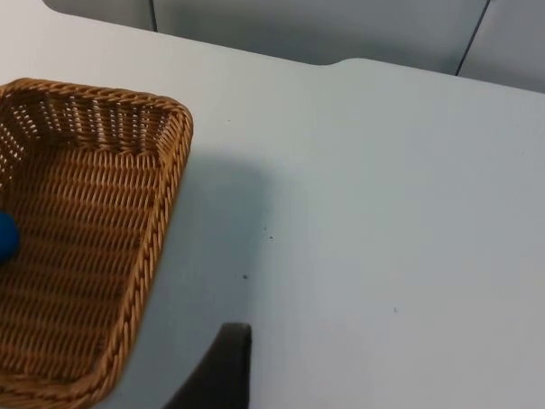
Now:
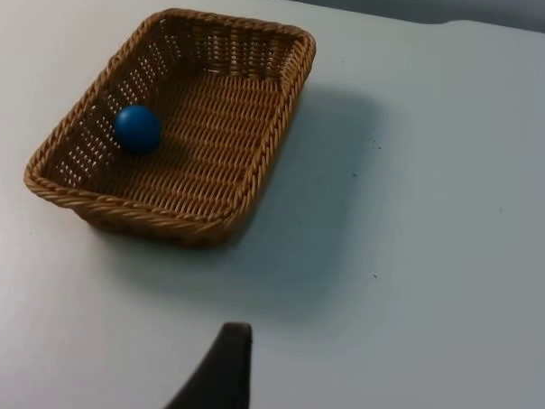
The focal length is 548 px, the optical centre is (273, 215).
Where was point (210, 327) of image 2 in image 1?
out of view
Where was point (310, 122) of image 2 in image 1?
[196, 200]
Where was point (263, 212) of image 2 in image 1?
[147, 332]
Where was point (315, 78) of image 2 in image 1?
[199, 139]
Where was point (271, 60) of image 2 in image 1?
[144, 132]
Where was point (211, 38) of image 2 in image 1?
[71, 110]
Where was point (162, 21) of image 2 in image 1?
[8, 95]
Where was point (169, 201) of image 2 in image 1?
[33, 338]
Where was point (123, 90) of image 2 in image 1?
out of view
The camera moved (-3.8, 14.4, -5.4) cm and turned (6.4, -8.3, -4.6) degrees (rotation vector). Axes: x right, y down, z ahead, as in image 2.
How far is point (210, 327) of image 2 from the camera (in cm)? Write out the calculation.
In image 1: out of view, so can't triangulate
Depth by eye ≈ 42.6 cm
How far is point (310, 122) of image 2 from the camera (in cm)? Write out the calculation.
In image 1: (196, 200)
Lens distortion: small
Without the rotation = (196, 200) rotated by (-6.4, 8.3, 4.6) degrees = (275, 258)
Parallax in y = 258 − 122 = 136 px
Pixels from centre = 258 − 215 = 43 px
Depth = (focal length × move down − pixels from centre × move ahead) ÷ parallax = (548 × 14.4 − 43 × (-5.4)) ÷ 136 = (7891.2 − (-232.2)) ÷ 136 = 8123.4 ÷ 136 = 59.7 cm
